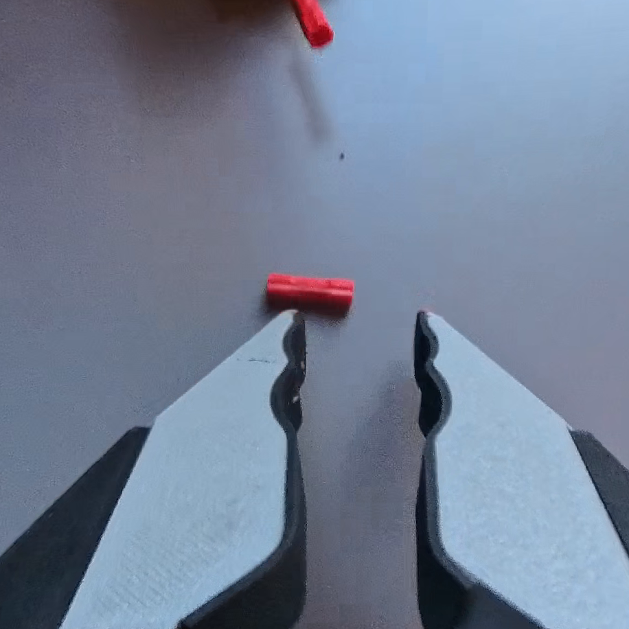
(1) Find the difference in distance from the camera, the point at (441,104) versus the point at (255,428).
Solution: 81 mm
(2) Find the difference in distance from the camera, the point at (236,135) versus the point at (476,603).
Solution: 110 mm
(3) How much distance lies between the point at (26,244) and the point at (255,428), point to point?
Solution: 108 mm
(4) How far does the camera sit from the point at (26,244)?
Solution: 167 mm
